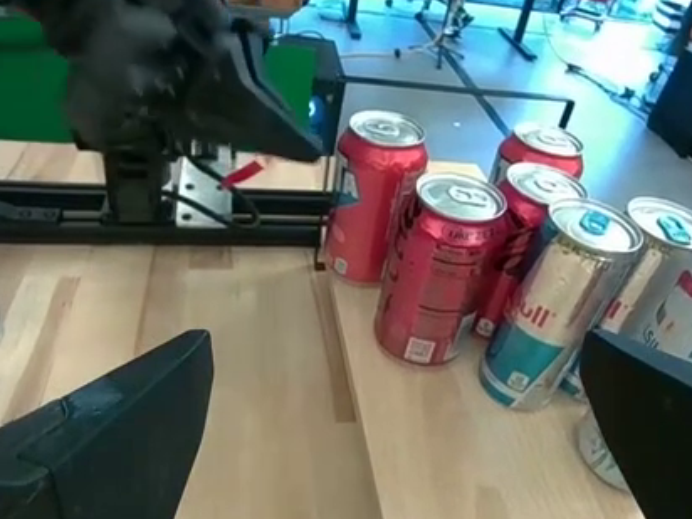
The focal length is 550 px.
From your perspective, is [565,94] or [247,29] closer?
[247,29]

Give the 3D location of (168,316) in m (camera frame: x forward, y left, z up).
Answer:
(0.442, 0.143, -0.046)

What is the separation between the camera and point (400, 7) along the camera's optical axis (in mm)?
4685

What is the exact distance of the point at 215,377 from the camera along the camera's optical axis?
0.401 m

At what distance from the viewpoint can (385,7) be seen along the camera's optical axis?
4673mm

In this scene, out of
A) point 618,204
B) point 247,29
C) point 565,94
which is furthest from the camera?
point 565,94

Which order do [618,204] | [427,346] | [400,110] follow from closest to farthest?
[427,346], [618,204], [400,110]

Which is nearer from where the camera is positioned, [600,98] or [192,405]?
[192,405]

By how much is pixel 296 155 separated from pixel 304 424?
188 millimetres

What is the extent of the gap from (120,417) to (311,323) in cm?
38.7

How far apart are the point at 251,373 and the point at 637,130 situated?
139.48 inches

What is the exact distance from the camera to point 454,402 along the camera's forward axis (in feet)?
1.156

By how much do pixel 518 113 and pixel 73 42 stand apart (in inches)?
128.84

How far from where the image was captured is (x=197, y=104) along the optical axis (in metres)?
0.280

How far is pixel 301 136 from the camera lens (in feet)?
0.986

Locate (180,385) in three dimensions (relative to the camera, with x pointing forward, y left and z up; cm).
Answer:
(8.9, 2.7, -2.0)

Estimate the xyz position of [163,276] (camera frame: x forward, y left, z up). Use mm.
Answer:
(479, 159, -15)

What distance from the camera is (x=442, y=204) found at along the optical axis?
30.9cm

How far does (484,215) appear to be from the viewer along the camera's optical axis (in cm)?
30.7

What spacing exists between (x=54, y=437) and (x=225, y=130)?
0.249 meters

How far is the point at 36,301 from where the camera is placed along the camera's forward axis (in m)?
0.436

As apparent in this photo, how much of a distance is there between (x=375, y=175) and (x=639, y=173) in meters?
2.885

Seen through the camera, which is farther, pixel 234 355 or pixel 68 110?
pixel 234 355
